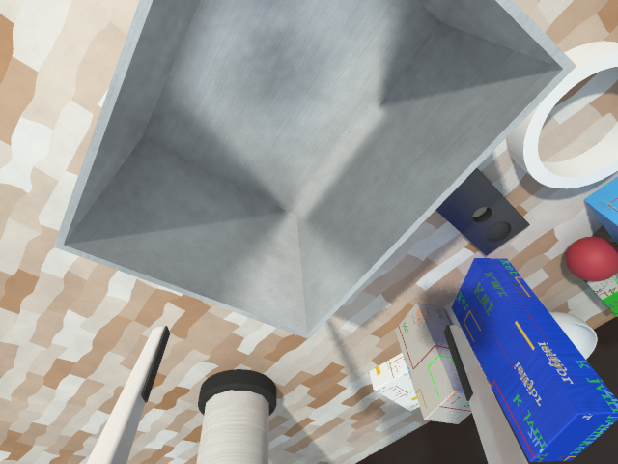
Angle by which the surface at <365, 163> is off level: 90°
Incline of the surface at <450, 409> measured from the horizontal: 0°
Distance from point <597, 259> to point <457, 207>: 13.1 cm
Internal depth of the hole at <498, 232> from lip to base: 0.4 cm
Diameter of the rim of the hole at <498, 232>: 2.2 cm
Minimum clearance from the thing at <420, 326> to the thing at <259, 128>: 15.9 cm
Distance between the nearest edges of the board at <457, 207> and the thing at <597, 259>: 5.1 cm
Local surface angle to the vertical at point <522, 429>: 0°
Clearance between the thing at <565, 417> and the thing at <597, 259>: 4.6 cm
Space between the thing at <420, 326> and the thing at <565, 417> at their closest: 0.5 cm
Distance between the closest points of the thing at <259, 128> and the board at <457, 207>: 8.2 cm
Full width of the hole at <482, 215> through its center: 1.6 cm
